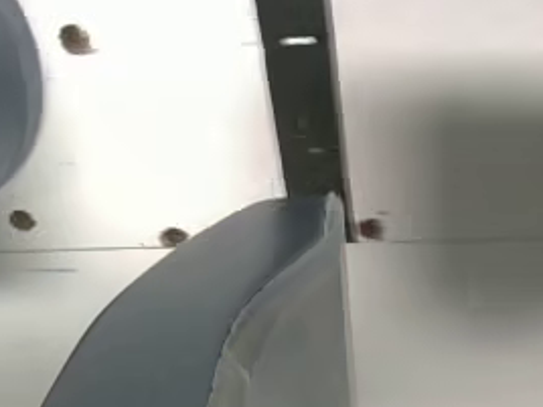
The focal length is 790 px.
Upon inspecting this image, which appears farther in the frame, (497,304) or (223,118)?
(497,304)

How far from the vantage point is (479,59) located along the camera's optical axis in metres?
0.215

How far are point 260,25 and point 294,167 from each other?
0.044 metres

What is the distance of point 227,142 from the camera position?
0.790ft

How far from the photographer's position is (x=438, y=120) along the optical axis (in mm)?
227

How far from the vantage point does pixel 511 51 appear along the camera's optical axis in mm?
213

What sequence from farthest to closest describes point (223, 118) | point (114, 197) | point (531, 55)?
point (114, 197)
point (223, 118)
point (531, 55)

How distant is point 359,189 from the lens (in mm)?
243

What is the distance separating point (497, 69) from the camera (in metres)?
0.216

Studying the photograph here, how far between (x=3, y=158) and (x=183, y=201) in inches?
2.13

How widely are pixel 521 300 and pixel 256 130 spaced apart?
10.5 centimetres

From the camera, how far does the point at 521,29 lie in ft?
0.685

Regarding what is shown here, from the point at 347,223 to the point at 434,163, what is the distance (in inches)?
1.37

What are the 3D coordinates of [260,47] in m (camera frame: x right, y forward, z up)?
(-0.003, 0.222, 0.042)

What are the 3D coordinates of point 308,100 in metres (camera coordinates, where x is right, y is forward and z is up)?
(0.011, 0.229, 0.029)

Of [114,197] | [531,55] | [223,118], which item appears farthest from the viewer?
[114,197]

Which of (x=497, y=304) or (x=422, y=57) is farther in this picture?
(x=497, y=304)

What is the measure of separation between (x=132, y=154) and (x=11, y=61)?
44mm

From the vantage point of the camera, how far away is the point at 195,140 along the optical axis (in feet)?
0.793

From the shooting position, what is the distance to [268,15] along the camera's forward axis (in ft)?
0.712

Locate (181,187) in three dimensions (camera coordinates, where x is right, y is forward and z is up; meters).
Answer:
(-0.028, 0.252, 0.005)

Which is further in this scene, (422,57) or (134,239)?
(134,239)

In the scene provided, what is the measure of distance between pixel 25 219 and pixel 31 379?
0.257 ft
